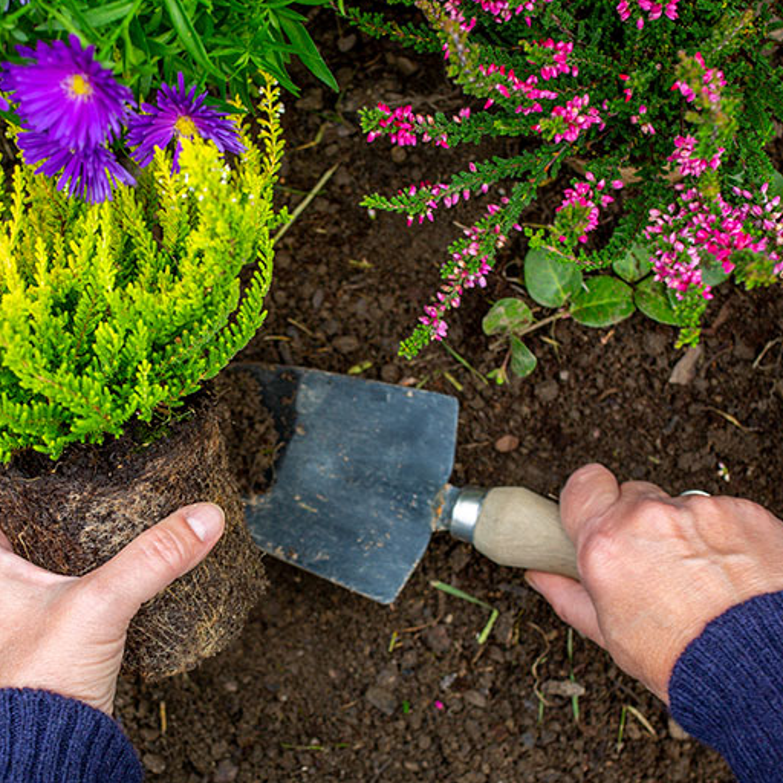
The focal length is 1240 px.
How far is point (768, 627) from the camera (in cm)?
45.7
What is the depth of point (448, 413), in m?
0.561
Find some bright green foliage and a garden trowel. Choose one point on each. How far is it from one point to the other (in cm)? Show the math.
Bright green foliage: pixel (42, 295), depth ≈ 39.9 cm
Garden trowel: pixel (383, 487), depth ≈ 55.6 cm
Offset across the image ≈ 13.6 cm
Depth offset = 55.6 - 39.9 = 15.7 cm
Distance = √(offset across the image² + depth offset²) = √(13.6² + 15.7²) = 20.8 cm
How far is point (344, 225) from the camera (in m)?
0.585
